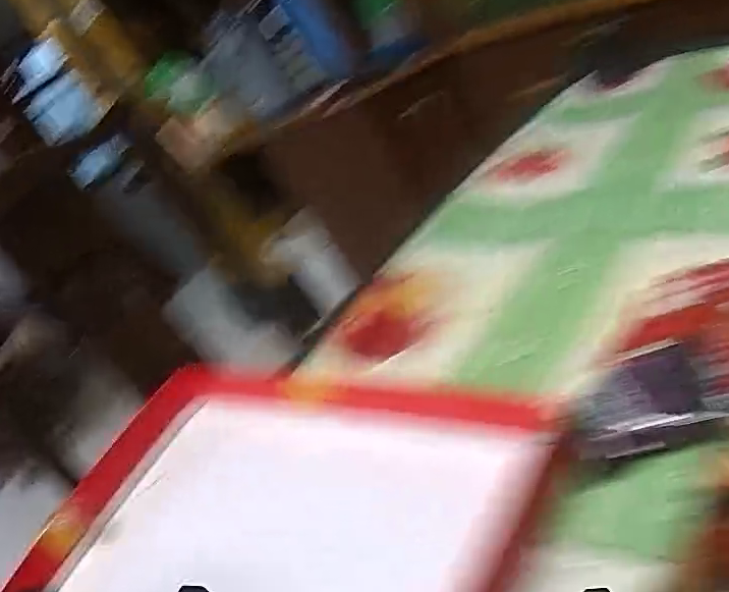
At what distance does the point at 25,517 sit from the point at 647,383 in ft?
9.606

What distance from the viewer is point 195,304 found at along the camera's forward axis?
342.9 cm

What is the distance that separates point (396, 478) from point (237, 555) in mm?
81

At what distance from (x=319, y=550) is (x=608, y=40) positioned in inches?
21.12

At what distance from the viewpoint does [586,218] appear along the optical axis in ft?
1.226

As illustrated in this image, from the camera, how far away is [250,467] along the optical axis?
0.309 m

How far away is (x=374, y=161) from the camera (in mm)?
1557

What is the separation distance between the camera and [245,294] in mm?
2451

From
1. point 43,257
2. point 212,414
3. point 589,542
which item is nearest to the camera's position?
point 589,542

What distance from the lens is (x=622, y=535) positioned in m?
0.184

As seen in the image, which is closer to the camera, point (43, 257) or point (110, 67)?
point (43, 257)

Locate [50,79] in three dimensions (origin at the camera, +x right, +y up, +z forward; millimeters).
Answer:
(-2073, 1548, 3682)

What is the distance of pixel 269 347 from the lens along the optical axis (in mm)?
2400

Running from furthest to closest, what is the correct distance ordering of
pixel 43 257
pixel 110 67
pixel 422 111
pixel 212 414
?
pixel 110 67, pixel 422 111, pixel 43 257, pixel 212 414

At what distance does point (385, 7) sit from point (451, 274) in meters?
1.276

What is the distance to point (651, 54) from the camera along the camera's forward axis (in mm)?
609

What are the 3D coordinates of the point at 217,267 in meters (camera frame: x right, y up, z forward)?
(-0.588, 0.127, 2.487)

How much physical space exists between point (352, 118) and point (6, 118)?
2.783 m

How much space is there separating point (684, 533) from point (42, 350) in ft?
11.256

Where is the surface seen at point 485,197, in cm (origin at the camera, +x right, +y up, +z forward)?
(9.1, 7.8, 47.4)

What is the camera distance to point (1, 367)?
279.1cm

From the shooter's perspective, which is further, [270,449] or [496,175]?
[496,175]
